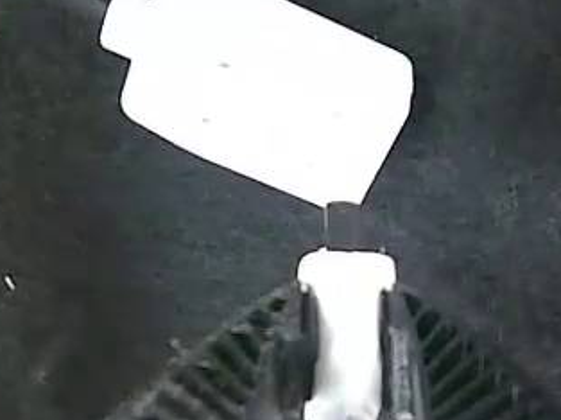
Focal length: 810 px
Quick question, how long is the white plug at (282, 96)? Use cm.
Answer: 5.6
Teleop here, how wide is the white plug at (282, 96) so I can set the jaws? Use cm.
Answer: 3.2
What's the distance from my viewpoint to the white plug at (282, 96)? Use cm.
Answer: 14.1
